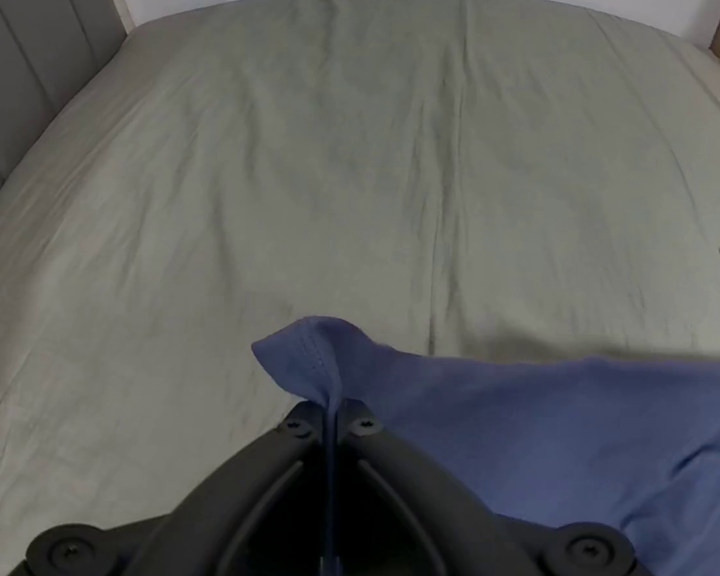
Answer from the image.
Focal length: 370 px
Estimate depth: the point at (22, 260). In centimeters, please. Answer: Depth: 26.8 cm.
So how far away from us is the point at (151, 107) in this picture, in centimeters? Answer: 37.4 cm, roughly.
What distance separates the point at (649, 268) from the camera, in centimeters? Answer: Estimated at 24.5 cm.
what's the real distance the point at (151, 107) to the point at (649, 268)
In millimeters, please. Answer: About 555 mm apart.
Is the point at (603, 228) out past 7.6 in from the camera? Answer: Yep
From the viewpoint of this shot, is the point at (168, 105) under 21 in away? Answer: Yep
